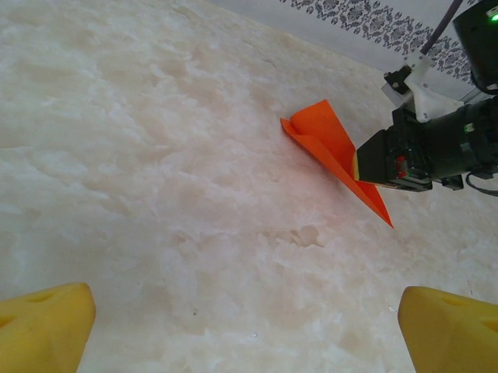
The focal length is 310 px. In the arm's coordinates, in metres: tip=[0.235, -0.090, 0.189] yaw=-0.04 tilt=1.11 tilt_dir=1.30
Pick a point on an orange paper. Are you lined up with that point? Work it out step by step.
Orange paper: pixel (315, 127)
Spot straight below the gripper: (144, 357)
Error right in the image ≈ 0.167 m
Error up in the image ≈ 0.280 m
Image right, in the arm's axes = (cos(yaw), sin(yaw)) = (cos(-0.04), sin(-0.04)) = (0.999, -0.040)
Image up, in the arm's axes = (-sin(yaw), cos(yaw)) = (0.040, 0.999)
Move = error right × image right + error up × image up = 0.167 × (0.999, -0.040) + 0.280 × (0.040, 0.999) = (0.178, 0.273) m
Goal = tip + move = (0.235, -0.090) + (0.178, 0.273) = (0.413, 0.183) m
Length of the move = √(0.178² + 0.273²) = 0.326 m
Lined up (within 0.02 m)? 0.326 ≥ 0.02, so no
